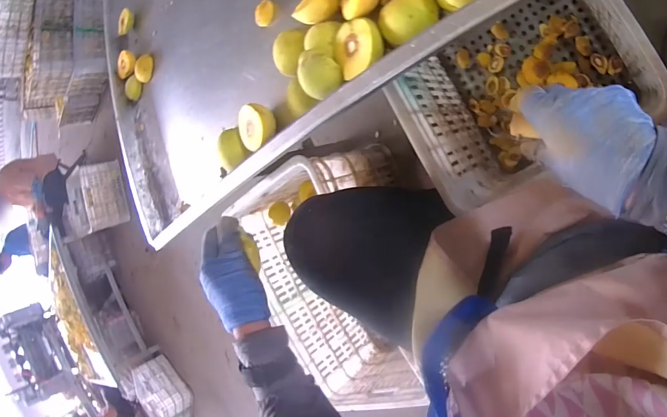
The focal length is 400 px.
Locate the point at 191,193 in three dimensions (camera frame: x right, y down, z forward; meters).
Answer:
(-0.284, -0.022, 0.749)

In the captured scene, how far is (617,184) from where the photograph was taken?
0.728 ft

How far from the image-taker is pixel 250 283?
442 mm

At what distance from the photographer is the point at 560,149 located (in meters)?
0.252

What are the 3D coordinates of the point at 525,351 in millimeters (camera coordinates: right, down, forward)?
(111, 91, 210)

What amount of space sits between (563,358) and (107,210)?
236.7 cm

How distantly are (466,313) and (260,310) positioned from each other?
0.235 meters

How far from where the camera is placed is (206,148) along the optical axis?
69.4 centimetres

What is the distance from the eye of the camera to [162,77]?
77.0 centimetres

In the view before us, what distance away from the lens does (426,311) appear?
0.425 meters

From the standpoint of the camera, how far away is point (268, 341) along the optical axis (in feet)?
1.438

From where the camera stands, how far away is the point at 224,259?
44.2 centimetres

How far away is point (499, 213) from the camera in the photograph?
464 mm

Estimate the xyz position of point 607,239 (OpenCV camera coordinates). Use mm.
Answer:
(278, 40, 338)
